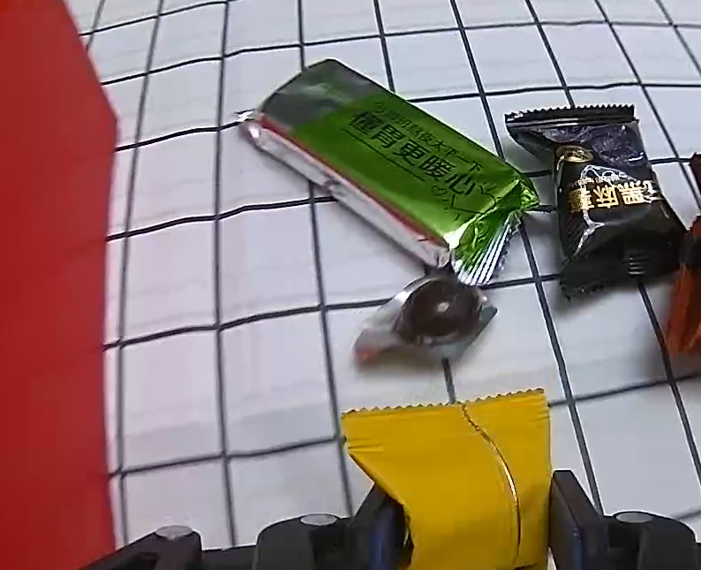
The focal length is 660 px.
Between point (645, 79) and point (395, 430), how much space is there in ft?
0.741

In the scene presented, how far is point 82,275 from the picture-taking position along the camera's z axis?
0.219m

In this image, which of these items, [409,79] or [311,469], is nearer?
[311,469]

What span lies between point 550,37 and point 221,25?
0.525 feet

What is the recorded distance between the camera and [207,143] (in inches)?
10.64

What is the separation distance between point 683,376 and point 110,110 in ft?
0.823

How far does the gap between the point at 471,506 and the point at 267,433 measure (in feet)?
0.320

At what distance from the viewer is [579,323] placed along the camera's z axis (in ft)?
0.712

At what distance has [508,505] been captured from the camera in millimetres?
125

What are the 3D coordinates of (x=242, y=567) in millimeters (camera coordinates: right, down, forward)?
(-18, 43, 95)

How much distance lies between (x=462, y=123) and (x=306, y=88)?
2.57 inches

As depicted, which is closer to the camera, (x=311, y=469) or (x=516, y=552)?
(x=516, y=552)

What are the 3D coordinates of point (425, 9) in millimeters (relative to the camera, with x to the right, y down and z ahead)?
(33, -136, 305)

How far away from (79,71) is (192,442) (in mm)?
143

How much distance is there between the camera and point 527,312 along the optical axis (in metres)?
0.221

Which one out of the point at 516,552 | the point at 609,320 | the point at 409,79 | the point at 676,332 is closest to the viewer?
the point at 516,552

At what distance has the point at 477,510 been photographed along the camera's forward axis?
0.123m

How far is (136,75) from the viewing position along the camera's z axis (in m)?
0.297

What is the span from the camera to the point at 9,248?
6.55 inches

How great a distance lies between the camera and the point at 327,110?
24.5cm

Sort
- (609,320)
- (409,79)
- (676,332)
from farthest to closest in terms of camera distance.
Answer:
(409,79) > (609,320) > (676,332)

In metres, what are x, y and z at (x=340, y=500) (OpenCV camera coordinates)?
(-0.004, 0.065, 0.195)
